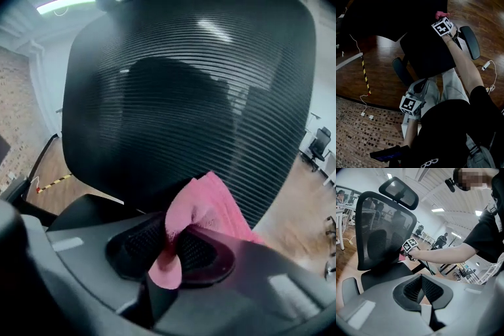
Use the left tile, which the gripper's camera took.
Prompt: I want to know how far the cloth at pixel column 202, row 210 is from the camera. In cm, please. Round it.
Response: 8

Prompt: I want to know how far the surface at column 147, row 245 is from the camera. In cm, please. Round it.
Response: 7

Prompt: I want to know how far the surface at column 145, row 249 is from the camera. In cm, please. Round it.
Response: 7

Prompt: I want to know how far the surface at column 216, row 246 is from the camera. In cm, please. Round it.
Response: 5

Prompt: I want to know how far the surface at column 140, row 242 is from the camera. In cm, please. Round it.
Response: 6

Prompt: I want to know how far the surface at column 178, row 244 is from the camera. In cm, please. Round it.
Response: 9

